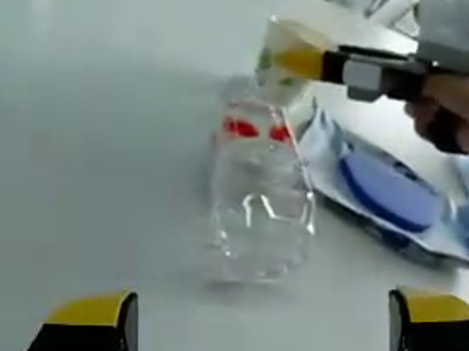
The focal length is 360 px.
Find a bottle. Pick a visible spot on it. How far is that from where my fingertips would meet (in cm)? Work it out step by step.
Where the fingertips would meet: at (245, 282), depth ≈ 12.4 cm
Bottle: at (261, 191), depth ≈ 19.2 cm
Forward = object depth - fingertip depth = 19.2 - 12.4 = 6.8 cm
Right of the fingertips ≈ 0.7 cm
Down from the fingertips ≈ -2.4 cm
Distance = sqrt(forward^2 + right^2 + down^2) = sqrt(6.8^2 + 0.7^2 + (-2.4)^2) = 7.2 cm
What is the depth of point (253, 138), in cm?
21.2
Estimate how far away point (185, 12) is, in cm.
50.7
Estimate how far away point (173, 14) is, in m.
0.482
